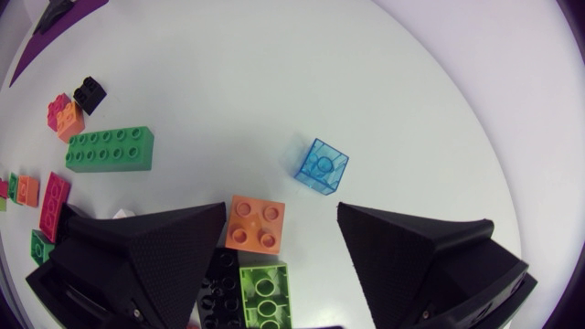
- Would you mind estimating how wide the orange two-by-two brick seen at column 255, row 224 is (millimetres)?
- About 31mm.
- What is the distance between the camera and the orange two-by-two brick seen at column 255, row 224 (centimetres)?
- About 11.2cm.
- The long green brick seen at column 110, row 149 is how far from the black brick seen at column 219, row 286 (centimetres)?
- About 13.3cm.
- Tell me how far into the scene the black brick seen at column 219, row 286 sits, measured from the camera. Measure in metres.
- About 0.109m.
